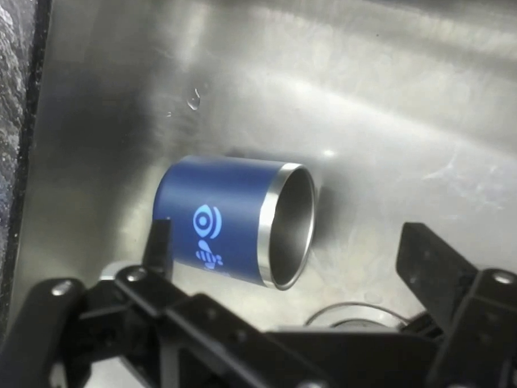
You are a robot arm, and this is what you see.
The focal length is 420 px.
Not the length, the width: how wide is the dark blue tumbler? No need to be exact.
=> Something like 9 cm.
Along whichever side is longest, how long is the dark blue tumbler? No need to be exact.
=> It's 13 cm long.
